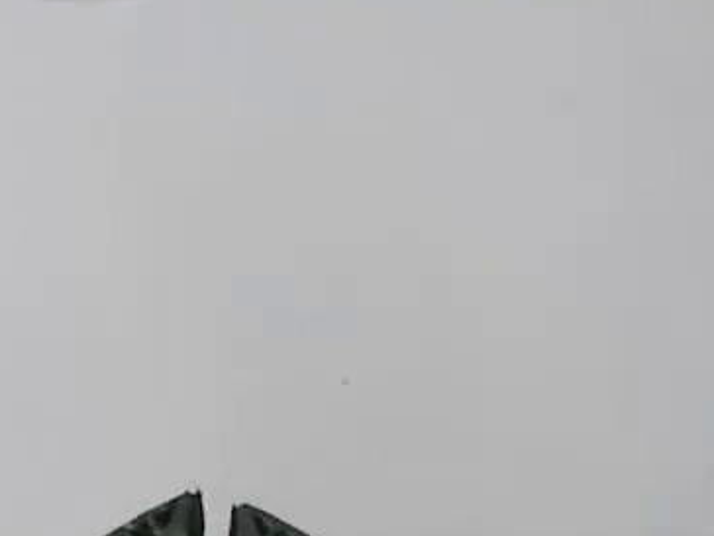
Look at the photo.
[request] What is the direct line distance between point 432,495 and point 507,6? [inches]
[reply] They're about 9.0 inches apart.
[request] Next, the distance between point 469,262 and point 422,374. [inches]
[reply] I'd say 2.3 inches.
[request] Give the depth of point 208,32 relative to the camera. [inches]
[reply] 14.7 inches.
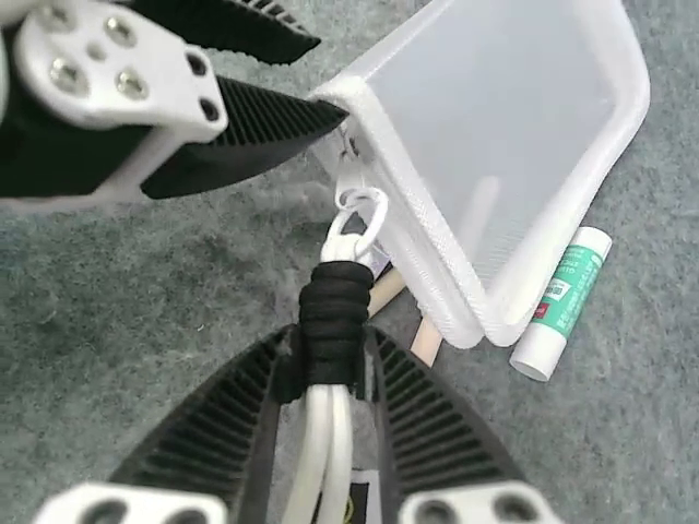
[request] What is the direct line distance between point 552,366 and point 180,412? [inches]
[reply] They're about 7.5 inches apart.
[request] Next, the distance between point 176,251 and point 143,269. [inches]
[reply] I'd say 0.6 inches.
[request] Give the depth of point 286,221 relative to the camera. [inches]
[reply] 9.3 inches.
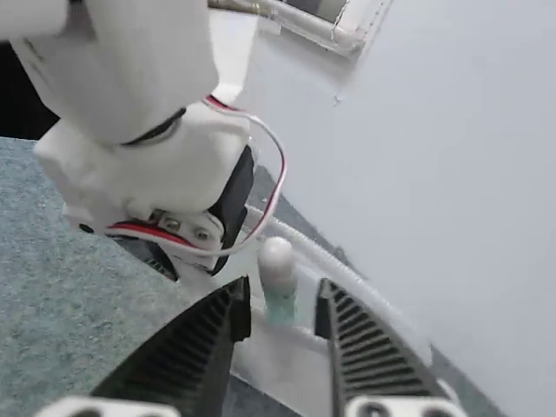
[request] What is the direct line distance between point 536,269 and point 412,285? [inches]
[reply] They're about 5.0 inches apart.
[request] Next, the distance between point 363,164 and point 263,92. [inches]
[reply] I'd say 8.9 inches.
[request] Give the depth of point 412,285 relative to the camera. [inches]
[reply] 17.7 inches.
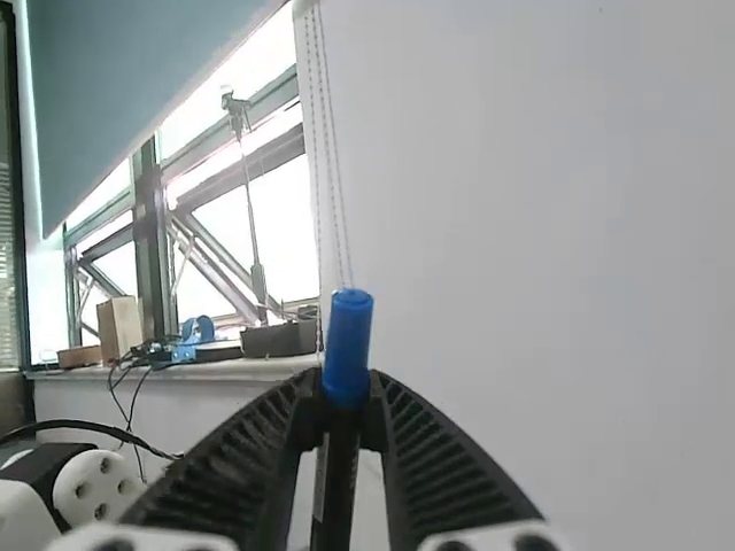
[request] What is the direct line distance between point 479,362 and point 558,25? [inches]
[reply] They're about 13.0 inches apart.
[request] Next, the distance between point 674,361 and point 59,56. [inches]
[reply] I'd say 72.7 inches.
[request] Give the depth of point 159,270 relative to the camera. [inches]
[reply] 58.8 inches.
